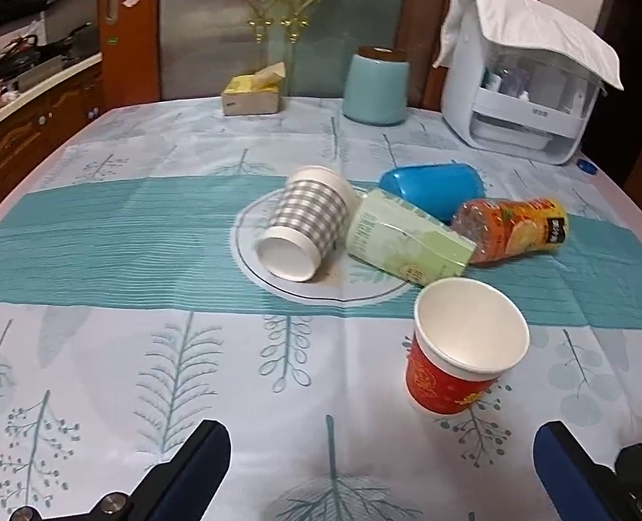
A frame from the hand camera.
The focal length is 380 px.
camera range to the light blue jar = 58.9 cm
point (335, 410) observed depth = 23.3 cm
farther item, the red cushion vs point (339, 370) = not found
Euclidean distance point (589, 172) to the tissue box seen at (252, 93) = 68.3 cm
point (555, 513) depth = 16.9 cm
the tablecloth seen at (136, 383) distance to camera = 24.1 cm
the blue plastic cup seen at (435, 191) minus point (484, 421) depth = 14.1 cm
